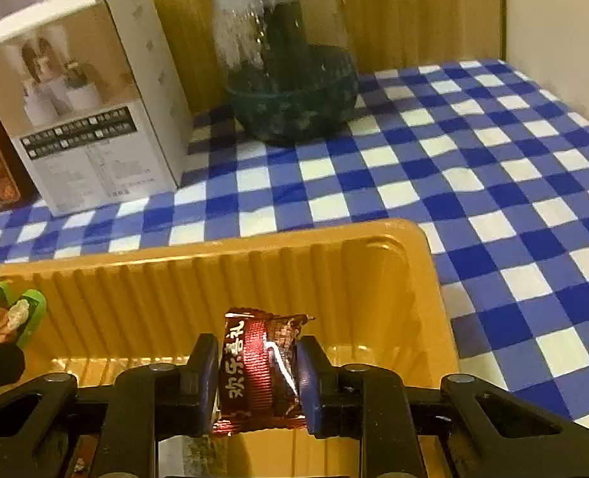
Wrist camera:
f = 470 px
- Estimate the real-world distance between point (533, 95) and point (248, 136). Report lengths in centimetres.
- About 30.8 centimeters, straight-line.
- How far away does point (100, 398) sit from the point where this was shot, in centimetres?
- It's roughly 8.6 centimeters from the lens.
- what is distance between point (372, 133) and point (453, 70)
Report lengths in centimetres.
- approx 17.2 centimeters
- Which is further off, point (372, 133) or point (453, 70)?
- That's point (453, 70).
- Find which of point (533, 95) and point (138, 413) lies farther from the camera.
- I'd go with point (533, 95).
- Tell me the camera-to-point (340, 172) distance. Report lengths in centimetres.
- Looks like 39.2 centimeters.
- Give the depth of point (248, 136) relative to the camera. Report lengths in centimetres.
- Maybe 46.4 centimeters.
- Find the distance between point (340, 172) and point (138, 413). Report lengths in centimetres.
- Best guess: 33.6 centimeters.
